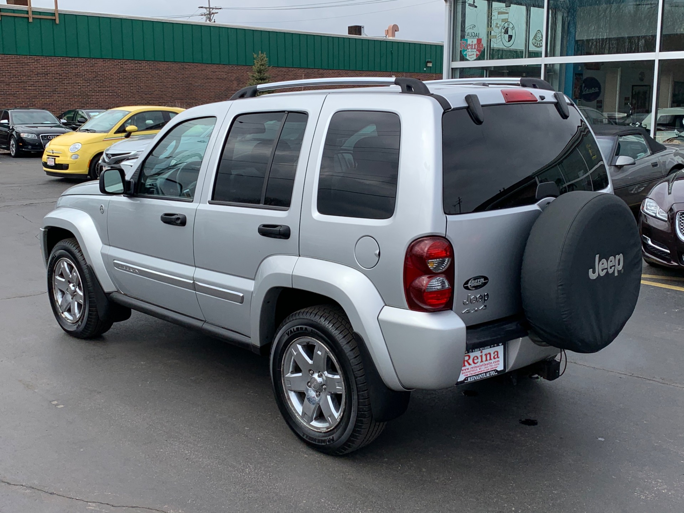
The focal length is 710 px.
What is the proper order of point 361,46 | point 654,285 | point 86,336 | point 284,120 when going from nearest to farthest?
point 284,120 < point 86,336 < point 654,285 < point 361,46

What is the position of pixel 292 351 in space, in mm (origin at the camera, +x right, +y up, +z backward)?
(-275, -530, -3961)

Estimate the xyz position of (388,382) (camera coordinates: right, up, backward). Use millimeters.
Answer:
(230, -623, -3512)

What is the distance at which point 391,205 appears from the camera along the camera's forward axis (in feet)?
11.3

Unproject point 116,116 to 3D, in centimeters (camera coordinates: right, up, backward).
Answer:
(-534, 331, -1678)

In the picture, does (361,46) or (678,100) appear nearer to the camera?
(678,100)

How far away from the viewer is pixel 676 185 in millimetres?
7938

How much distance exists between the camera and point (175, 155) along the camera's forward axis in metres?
4.89

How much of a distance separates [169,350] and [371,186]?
274 centimetres

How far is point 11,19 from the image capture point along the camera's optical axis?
103ft

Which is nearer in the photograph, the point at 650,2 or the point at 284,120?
the point at 284,120

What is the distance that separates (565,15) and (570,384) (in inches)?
558

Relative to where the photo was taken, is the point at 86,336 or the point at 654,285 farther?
the point at 654,285

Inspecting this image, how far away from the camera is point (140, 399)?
4.60 m

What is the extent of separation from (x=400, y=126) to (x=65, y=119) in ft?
87.9

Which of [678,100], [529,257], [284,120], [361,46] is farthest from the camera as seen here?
[361,46]

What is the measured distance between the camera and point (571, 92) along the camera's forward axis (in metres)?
17.1

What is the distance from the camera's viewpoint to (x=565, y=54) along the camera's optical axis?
666 inches

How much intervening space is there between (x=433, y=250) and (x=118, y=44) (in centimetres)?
3492

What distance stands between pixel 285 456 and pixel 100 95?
112 ft

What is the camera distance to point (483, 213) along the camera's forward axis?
3.50 metres

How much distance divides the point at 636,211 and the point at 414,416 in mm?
7812

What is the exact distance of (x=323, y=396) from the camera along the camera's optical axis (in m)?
3.85
